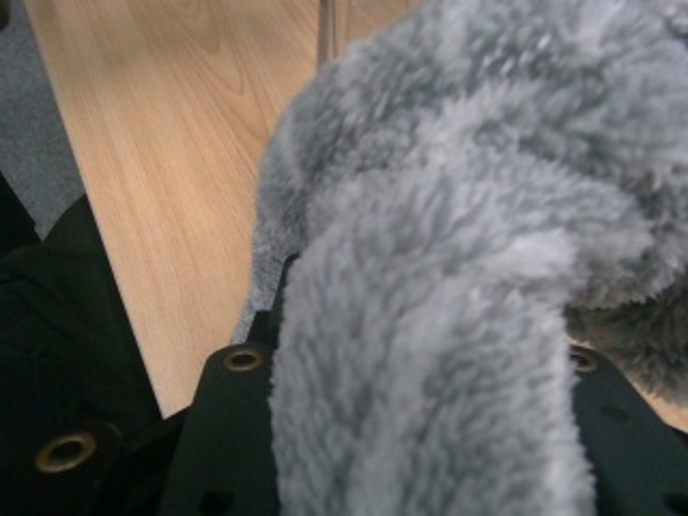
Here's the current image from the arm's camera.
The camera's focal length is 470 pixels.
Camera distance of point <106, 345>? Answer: 29.6 cm
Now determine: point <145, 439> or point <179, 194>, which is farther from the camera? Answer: point <179, 194>
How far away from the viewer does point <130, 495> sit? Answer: 6.8 cm
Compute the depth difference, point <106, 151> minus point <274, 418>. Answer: 19.0 cm
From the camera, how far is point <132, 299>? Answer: 22.1 cm
